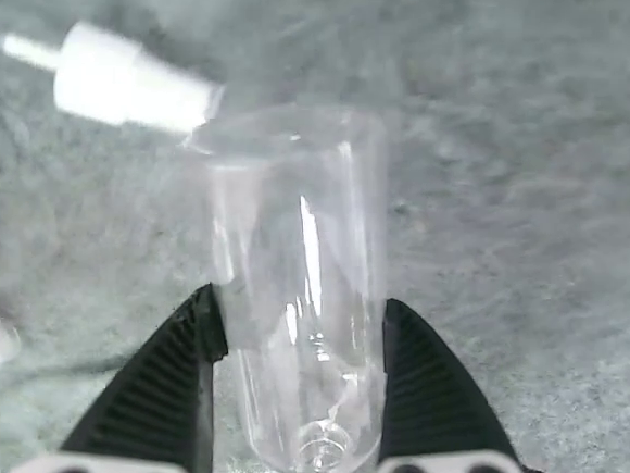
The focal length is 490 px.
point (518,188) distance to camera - 16.5 centimeters
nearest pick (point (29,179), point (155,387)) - point (155,387)
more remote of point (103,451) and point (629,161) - point (629,161)
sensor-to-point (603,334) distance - 19.2 centimeters
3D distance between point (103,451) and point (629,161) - 17.1 centimeters
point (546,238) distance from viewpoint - 17.4 centimeters
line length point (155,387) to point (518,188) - 13.0 centimeters
